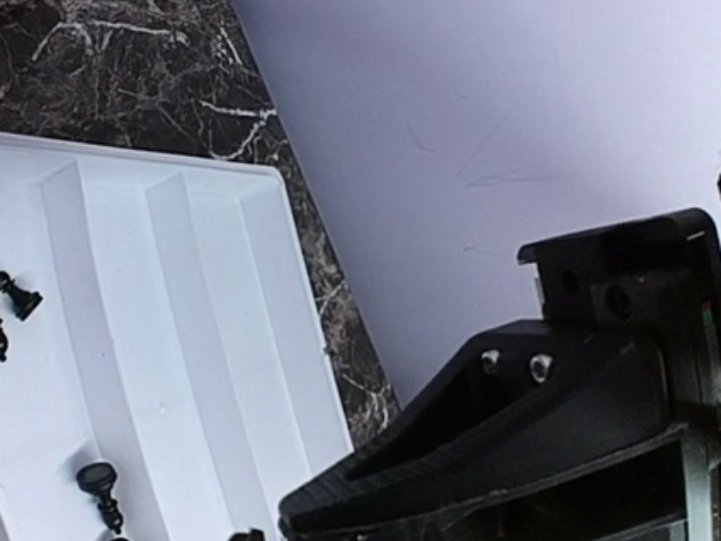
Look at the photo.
What's the z-distance of the point at (135, 432) from the camera? [centimeters] Reply in plain English. Answer: Depth: 24.8 cm.
What's the z-distance of the point at (560, 211) from the camera? [centimeters] Reply in plain English. Answer: Depth: 55.3 cm.
What's the z-distance of the point at (669, 227) from the camera? [centimeters] Reply in plain English. Answer: Depth: 11.6 cm.
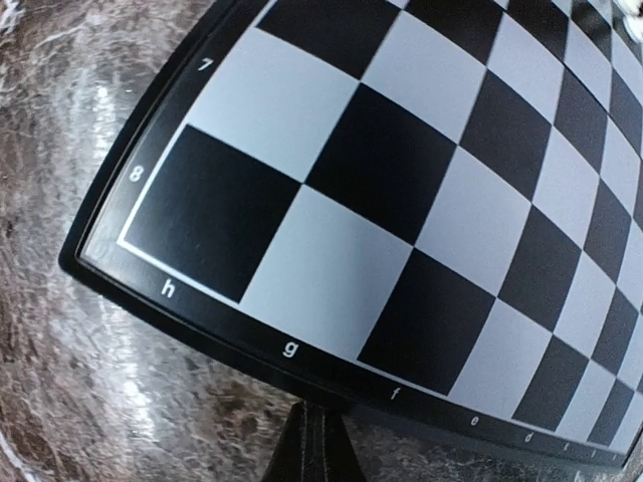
What's the z-distance of the point at (521, 380) from the camera? [centimeters] Reply in plain English. Answer: Depth: 9.3 cm.
What's the z-distance of the point at (205, 172) from the camera? [centimeters] Reply in plain English. Answer: Depth: 7.8 cm.
What's the z-distance of the point at (281, 62) from the camera? [centimeters] Reply in plain English. Answer: Depth: 8.1 cm.
